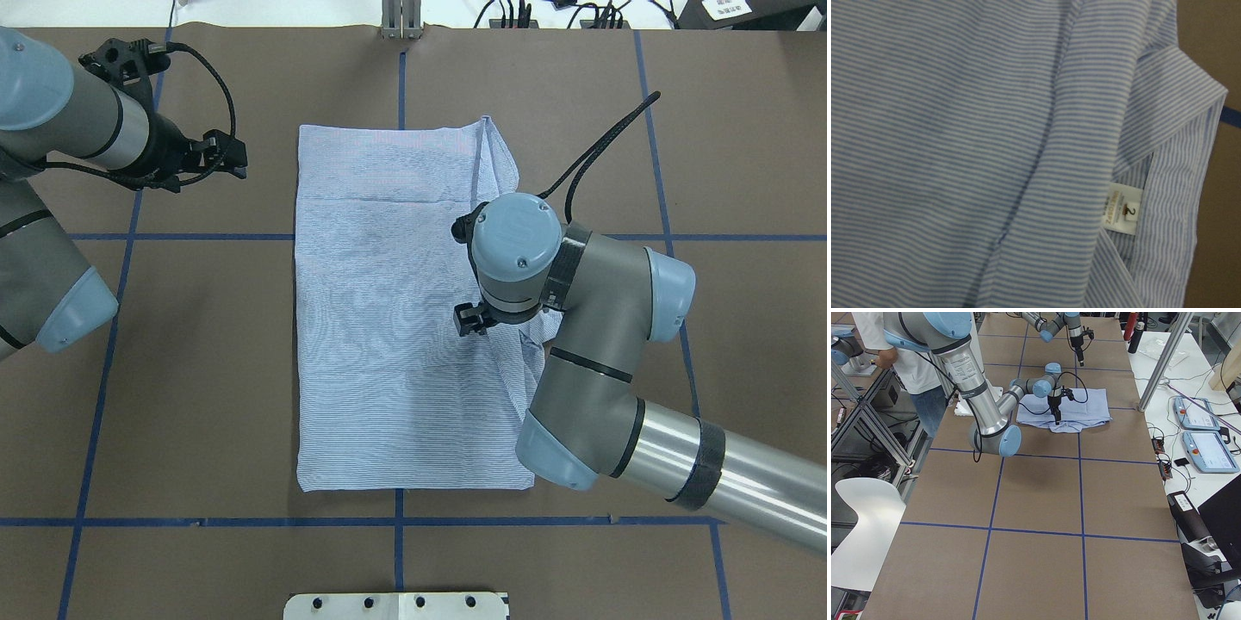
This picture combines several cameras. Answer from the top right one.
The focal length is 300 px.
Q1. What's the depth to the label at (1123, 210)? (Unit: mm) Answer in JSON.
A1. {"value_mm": 161}

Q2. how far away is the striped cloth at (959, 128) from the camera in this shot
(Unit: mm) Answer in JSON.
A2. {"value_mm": 147}

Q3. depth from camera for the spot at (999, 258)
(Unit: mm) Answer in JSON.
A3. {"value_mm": 139}

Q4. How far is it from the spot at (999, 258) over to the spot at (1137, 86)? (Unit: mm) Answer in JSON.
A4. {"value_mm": 117}

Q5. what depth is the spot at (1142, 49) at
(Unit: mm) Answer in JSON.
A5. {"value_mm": 168}

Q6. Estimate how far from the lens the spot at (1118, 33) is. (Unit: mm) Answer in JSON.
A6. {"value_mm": 148}

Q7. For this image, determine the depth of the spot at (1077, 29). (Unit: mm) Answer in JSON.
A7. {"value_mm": 154}

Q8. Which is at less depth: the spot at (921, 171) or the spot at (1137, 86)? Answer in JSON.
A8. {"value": "spot at (921, 171)"}

